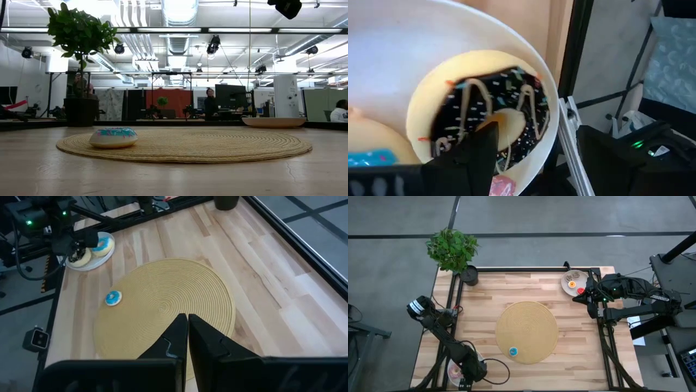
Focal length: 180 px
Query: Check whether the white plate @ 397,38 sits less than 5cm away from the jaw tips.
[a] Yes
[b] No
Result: b
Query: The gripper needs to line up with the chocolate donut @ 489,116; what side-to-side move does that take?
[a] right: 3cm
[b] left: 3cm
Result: b
